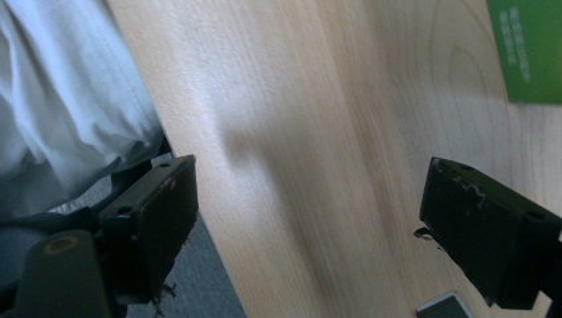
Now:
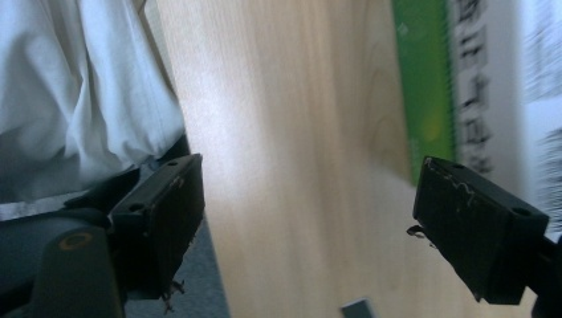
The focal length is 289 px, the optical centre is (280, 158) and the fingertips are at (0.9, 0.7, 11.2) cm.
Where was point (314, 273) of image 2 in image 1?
[367, 266]
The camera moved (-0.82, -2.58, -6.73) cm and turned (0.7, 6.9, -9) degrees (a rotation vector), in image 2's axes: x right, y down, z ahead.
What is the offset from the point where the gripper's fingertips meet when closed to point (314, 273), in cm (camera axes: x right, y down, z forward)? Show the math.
Same point in image 1: (367, 266)
Lens distortion: small
Without the rotation = (367, 266) rotated by (-0.7, -6.9, 9) degrees = (313, 277)
Parallax in y = 277 - 273 = 4 px, too small to triangulate
Depth ~ 21.0 cm
Right of the camera = (x - centre x) * depth / focal length = (314 - 280) * 21.0 / 289 = 2.5 cm
Down from the camera = (y - centre y) * depth / focal length = (273 - 158) * 21.0 / 289 = 8.4 cm
From the fingertips = (right, down, depth) - fingertips = (2.5, 8.4, 21.0) - (0.9, 0.7, 11.2) = (1.6, 7.7, 9.8) cm
Would closing now pinch that exact spot? no
